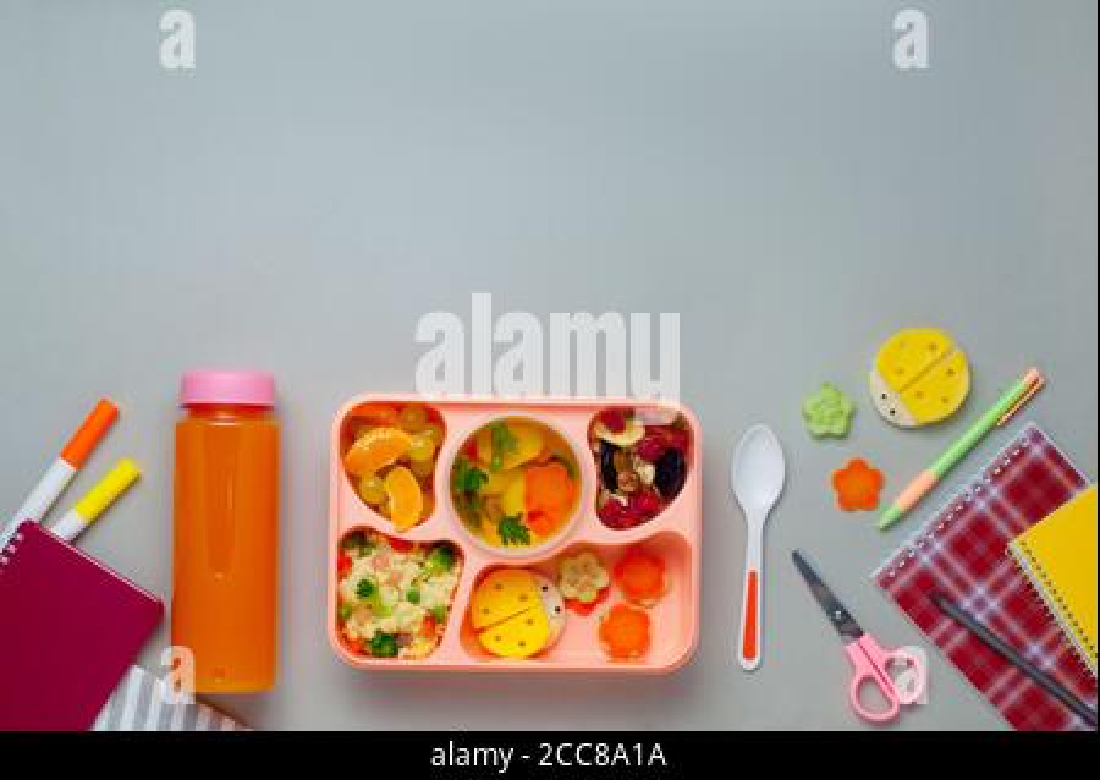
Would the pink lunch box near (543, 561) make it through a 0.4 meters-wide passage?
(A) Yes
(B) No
(A) Yes
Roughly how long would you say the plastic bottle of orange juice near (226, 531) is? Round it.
0.2 meters.
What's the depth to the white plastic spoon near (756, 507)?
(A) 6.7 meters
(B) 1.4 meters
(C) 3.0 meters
(B) 1.4 meters
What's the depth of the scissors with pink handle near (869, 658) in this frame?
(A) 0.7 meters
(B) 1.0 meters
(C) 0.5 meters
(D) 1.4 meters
(D) 1.4 meters
